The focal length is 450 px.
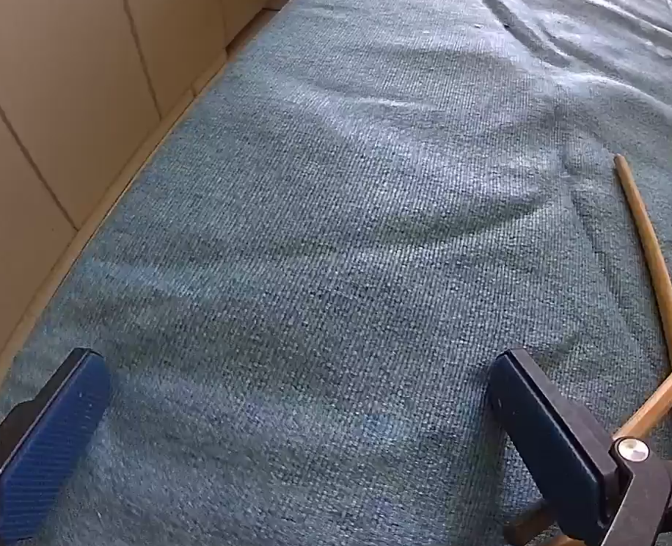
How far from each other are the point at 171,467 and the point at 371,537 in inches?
1.99

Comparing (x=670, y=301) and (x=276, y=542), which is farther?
(x=670, y=301)

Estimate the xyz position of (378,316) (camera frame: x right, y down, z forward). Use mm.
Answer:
(11, 12, 121)

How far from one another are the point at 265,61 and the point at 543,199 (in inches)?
4.93

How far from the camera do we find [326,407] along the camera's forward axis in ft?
0.36

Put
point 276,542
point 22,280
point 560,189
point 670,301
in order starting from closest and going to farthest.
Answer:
point 276,542 < point 670,301 < point 560,189 < point 22,280

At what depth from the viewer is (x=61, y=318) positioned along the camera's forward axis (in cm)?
11.4

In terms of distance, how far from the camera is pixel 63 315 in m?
0.11

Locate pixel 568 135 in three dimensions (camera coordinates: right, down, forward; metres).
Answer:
(0.097, -0.054, 0.163)

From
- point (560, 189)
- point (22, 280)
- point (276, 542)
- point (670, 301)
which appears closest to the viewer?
point (276, 542)

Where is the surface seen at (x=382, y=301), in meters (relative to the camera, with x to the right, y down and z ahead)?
(0.013, 0.008, 0.124)

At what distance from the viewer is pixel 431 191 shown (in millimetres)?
144

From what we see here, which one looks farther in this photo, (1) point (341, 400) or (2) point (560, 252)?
(2) point (560, 252)

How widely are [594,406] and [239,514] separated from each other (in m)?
0.10

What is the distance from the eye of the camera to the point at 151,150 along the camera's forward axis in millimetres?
1101

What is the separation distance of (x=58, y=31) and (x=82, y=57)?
0.311 ft

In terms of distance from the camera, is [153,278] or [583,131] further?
[583,131]

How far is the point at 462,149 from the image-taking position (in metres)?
0.15

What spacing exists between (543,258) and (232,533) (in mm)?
119

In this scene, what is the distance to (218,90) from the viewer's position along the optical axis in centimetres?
16.3

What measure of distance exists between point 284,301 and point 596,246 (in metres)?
0.11

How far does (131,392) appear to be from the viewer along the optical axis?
10.6 cm

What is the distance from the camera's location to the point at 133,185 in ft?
0.45
